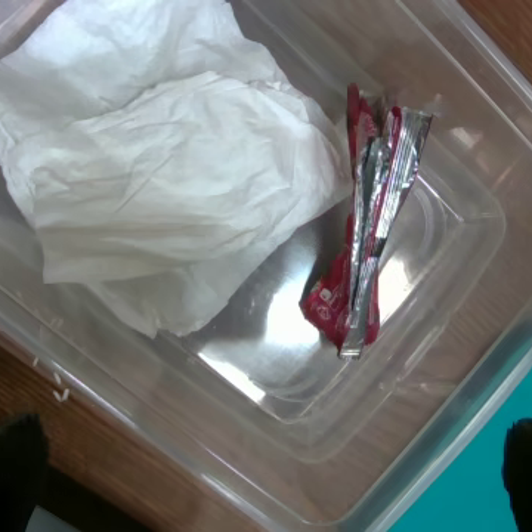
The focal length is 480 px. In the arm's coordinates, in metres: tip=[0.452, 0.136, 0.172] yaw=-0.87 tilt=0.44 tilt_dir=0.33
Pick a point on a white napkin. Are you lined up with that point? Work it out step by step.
White napkin: pixel (147, 120)
Spot straight below the gripper: (223, 313)
Gap right in the image ≈ -0.038 m
Gap up in the image ≈ 0.096 m
Image right, in the arm's axes = (cos(yaw), sin(yaw)) = (cos(-0.87), sin(-0.87)) = (0.645, -0.764)
Image up, in the arm's axes = (-sin(yaw), cos(yaw)) = (0.764, 0.645)
Move = gap right · image right + gap up · image up = -0.038 · (0.645, -0.764) + 0.096 · (0.764, 0.645) = (0.049, 0.091) m
New position = tip + move = (0.452, 0.136) + (0.049, 0.091) = (0.501, 0.227) m
Distance to move = √(0.049² + 0.091²) = 0.103 m
Lined up (within 0.02 m)? 0.103 ≥ 0.02, so no
